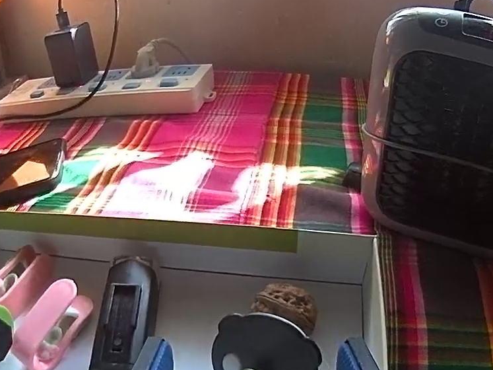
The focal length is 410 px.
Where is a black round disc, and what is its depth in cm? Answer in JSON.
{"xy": [264, 369], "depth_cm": 15.7}
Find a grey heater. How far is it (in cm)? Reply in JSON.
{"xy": [472, 131], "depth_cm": 17.2}
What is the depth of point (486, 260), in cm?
21.8
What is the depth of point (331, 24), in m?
0.419
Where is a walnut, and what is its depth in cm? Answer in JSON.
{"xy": [288, 307], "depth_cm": 17.2}
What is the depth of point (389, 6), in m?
0.385
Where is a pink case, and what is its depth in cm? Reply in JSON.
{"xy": [53, 323], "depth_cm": 17.1}
